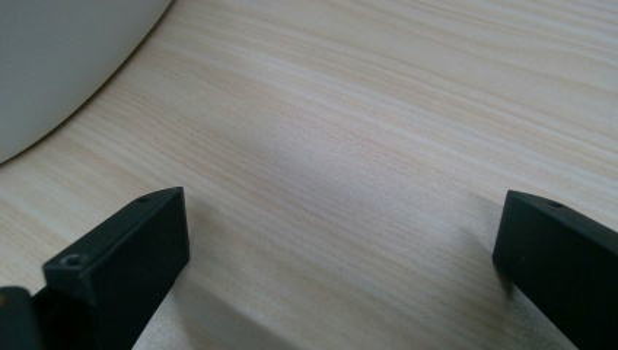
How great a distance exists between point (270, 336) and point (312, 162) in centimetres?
5.8

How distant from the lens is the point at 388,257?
100 mm

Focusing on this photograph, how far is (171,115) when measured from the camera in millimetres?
125

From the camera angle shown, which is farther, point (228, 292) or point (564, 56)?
point (564, 56)

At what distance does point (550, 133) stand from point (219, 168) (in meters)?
0.125

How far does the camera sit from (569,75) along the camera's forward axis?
0.435 feet

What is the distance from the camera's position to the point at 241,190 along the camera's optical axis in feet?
0.363

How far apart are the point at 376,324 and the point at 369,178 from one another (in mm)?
47

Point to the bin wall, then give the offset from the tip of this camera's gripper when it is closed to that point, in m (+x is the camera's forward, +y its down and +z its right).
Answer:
(59, 59), offset (-0.003, -0.047, -0.095)

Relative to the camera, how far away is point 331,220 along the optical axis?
0.347 ft

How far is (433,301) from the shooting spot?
3.72 inches

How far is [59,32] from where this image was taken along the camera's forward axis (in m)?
0.106

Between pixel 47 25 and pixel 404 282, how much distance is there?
0.141 m

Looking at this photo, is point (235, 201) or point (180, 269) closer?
point (180, 269)

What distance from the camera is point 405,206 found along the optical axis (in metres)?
0.108

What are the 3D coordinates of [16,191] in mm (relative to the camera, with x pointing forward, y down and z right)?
(110, 6, -102)

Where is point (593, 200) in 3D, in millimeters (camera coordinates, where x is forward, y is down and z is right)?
(108, 9, 98)

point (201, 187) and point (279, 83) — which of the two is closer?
point (201, 187)
